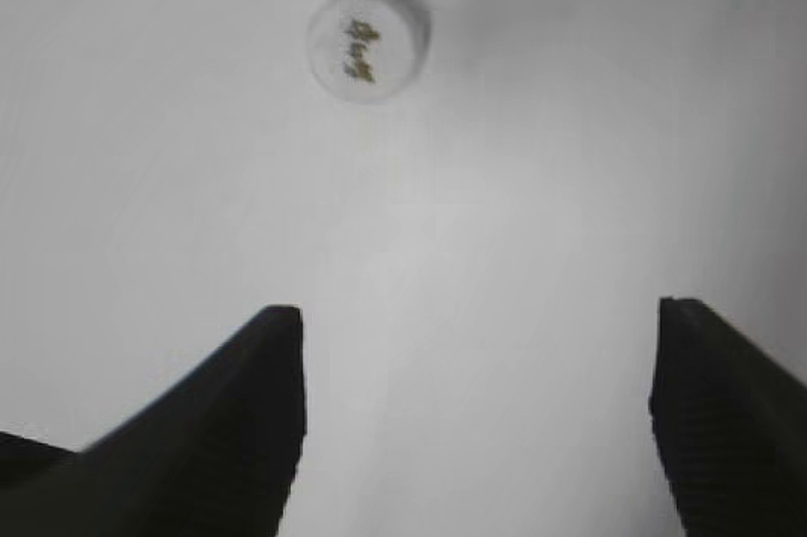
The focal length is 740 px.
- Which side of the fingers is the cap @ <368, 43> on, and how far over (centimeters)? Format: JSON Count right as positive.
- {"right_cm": -2.6}
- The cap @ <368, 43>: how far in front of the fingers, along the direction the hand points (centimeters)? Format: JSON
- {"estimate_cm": 8.3}
